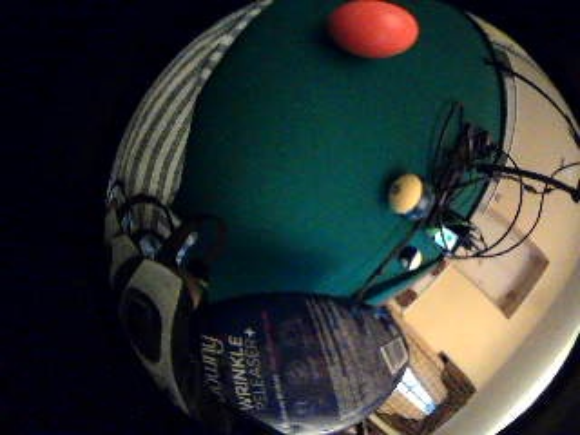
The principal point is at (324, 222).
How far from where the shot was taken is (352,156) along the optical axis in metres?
0.120

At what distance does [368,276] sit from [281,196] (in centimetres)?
27.2

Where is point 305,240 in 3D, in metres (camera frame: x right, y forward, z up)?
(-0.022, 0.155, -0.020)

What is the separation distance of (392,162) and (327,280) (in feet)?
0.673

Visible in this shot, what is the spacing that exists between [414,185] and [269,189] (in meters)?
0.140

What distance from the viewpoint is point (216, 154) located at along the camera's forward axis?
0.074m

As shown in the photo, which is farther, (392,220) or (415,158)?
(392,220)

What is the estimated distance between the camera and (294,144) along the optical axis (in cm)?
9.5

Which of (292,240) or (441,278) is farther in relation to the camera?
(441,278)

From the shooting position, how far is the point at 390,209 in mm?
190

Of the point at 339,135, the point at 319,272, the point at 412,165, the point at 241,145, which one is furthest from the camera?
the point at 319,272

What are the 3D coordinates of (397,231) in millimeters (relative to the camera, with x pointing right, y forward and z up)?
(135, 236, -16)

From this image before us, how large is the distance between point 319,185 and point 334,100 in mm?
75

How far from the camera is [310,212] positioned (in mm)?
137

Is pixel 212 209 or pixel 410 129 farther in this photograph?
pixel 410 129

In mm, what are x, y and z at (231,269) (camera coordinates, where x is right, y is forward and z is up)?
(-108, 134, -54)

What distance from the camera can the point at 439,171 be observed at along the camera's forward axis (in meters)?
0.175

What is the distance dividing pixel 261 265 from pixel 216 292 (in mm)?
90

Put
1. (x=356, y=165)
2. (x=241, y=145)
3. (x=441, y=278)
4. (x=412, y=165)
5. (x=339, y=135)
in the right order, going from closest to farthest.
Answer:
(x=241, y=145)
(x=339, y=135)
(x=356, y=165)
(x=412, y=165)
(x=441, y=278)

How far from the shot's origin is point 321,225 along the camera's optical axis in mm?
153

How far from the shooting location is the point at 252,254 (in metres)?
0.136

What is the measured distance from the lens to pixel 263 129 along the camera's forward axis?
7.9 cm

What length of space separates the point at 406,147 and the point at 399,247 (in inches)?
7.11
